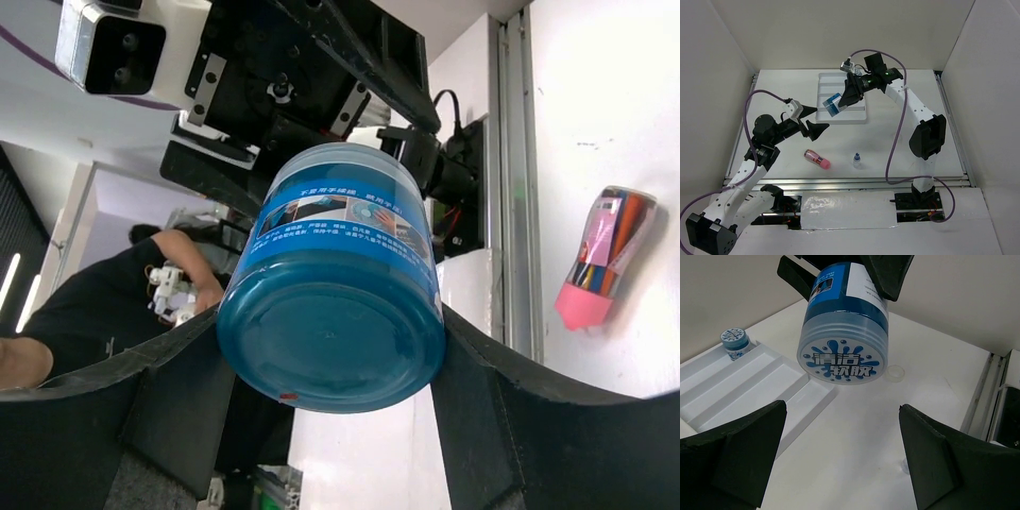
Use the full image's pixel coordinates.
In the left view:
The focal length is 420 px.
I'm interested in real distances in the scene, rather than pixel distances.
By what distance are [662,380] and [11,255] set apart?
15.596ft

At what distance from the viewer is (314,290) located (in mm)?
98

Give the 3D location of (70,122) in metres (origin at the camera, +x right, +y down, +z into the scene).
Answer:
(-1.677, -0.784, 2.480)

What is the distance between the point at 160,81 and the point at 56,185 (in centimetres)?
434.3

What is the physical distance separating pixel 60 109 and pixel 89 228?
0.785m

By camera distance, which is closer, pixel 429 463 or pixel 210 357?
pixel 210 357

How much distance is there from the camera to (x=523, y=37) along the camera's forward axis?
23.41 inches

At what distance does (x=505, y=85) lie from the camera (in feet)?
1.976

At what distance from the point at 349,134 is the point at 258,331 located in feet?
0.603

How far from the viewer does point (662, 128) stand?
1.239ft

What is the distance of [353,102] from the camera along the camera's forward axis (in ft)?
0.815

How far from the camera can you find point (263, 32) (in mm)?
214

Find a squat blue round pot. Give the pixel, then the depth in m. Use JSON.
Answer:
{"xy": [329, 308], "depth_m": 0.100}

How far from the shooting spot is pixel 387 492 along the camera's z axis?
1.949 feet

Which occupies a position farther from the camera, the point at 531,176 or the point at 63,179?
the point at 63,179

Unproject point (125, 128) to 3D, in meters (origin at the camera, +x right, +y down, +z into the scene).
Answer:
(-1.347, -0.747, 2.492)

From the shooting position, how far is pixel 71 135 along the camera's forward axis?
8.431 ft

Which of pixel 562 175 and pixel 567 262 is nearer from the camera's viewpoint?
pixel 567 262
